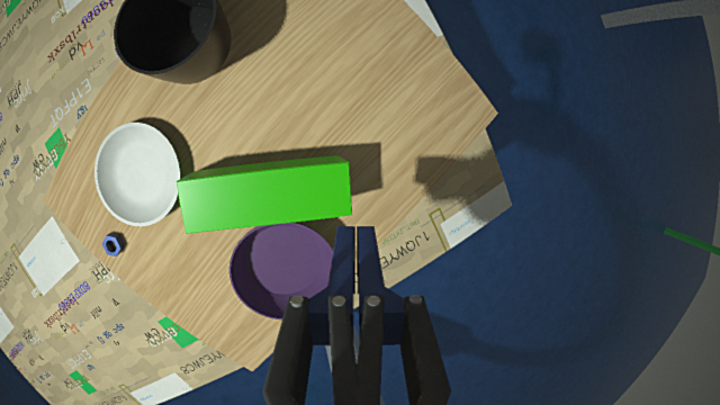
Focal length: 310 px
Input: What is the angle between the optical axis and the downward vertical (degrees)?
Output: 19
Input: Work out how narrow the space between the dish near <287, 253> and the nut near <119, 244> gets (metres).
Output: 0.11
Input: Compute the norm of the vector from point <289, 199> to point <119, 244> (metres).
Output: 0.18
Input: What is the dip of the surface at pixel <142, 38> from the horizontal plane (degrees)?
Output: 88
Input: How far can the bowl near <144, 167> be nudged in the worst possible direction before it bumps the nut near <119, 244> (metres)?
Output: 0.02
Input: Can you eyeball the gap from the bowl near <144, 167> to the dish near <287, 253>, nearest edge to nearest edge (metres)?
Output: 0.06
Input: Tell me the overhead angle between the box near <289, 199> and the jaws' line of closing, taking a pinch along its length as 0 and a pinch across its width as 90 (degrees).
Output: 3
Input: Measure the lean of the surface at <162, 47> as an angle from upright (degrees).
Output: 90
